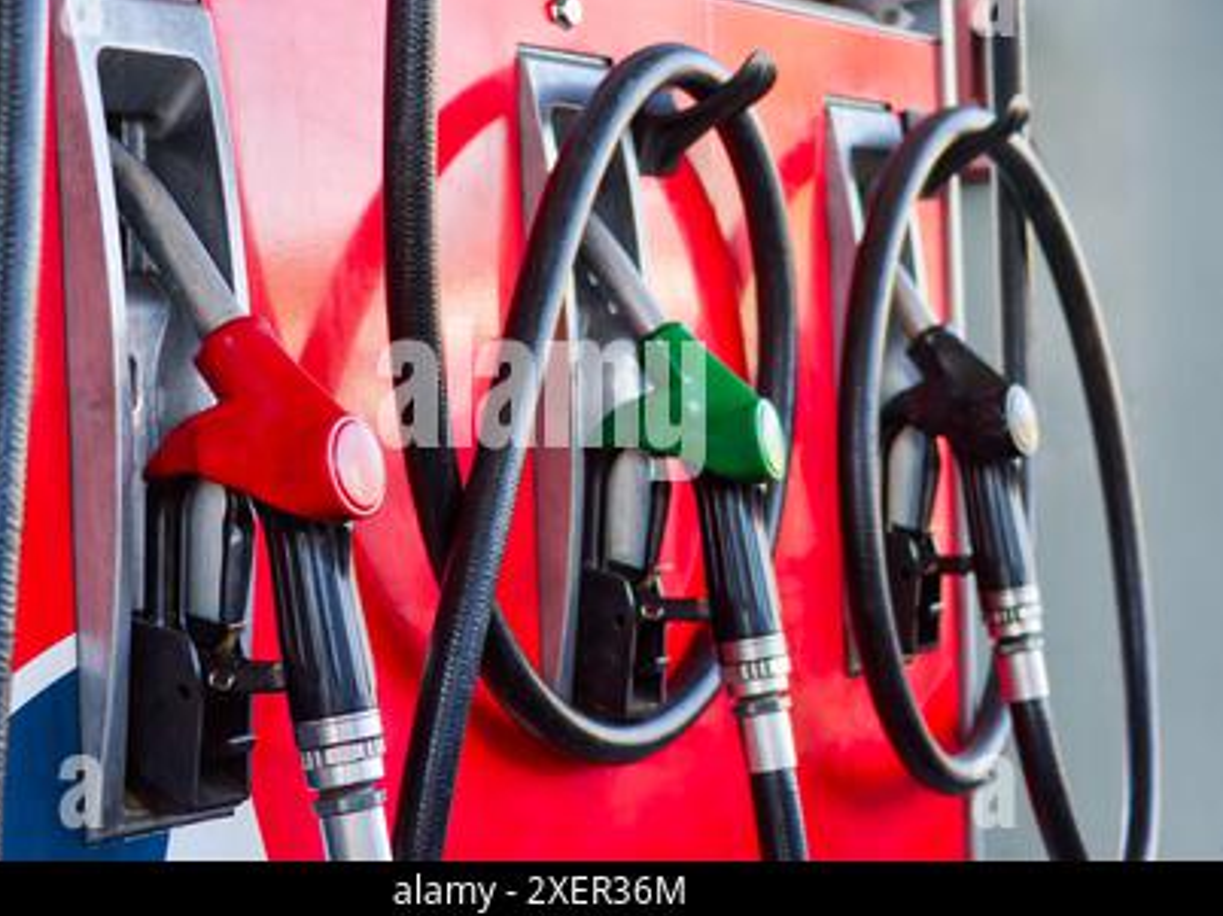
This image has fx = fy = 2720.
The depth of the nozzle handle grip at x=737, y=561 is 6.7 ft.
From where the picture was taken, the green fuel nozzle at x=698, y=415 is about 6.6 ft away.
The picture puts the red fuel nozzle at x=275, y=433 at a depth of 5.8 ft.
